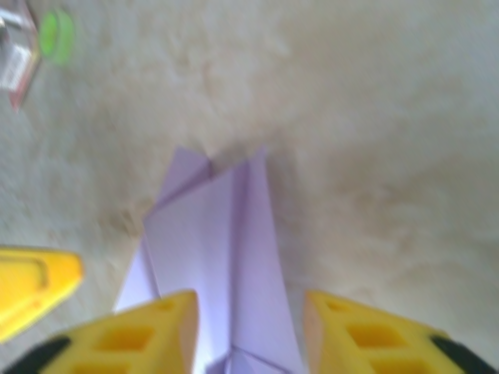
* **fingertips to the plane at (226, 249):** 6 cm
